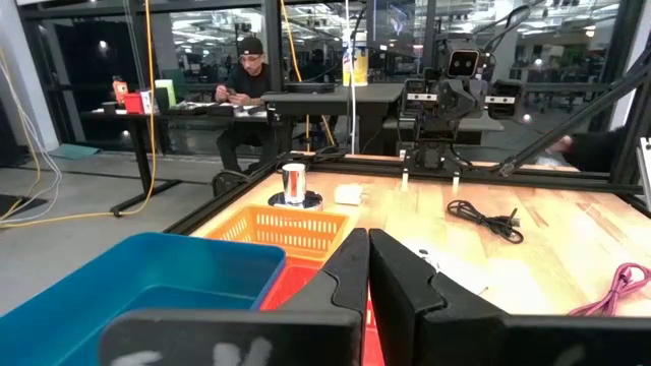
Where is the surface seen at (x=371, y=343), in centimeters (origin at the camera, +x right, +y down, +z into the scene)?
(3.8, 13.6, 28.6)

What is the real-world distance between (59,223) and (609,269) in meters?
2.988

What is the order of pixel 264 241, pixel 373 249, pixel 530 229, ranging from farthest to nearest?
1. pixel 530 229
2. pixel 264 241
3. pixel 373 249

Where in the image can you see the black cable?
[486, 216]

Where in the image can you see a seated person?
(247, 89)

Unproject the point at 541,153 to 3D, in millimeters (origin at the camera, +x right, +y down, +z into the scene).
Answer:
(448, -71, 686)

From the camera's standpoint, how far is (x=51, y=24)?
3319 millimetres

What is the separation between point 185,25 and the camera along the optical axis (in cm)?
316.7

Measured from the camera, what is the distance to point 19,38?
10.618ft

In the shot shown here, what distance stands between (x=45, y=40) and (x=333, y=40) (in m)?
3.043

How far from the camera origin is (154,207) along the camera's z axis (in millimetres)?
2554

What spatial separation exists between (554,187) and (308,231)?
0.541 m

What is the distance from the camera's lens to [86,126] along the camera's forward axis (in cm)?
365.9

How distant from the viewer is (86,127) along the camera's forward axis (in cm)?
366.4

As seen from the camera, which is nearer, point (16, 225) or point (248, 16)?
point (16, 225)

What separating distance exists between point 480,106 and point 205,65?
3.301 meters

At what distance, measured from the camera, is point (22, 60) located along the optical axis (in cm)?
328.7

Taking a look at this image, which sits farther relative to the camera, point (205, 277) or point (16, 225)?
point (16, 225)

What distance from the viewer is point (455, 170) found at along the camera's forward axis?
70.6 centimetres
